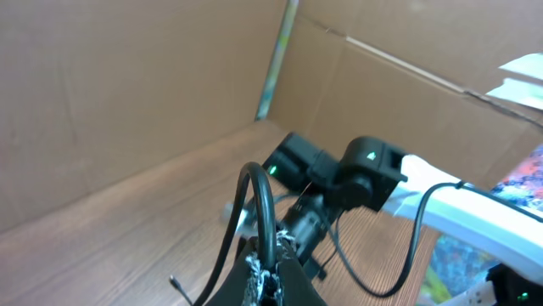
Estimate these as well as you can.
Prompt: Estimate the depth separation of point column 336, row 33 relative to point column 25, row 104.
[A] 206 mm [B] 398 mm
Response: B

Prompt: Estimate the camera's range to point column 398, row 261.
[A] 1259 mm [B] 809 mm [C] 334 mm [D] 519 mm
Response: B

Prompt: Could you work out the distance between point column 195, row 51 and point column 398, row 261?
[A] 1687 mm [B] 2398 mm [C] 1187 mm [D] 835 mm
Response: D

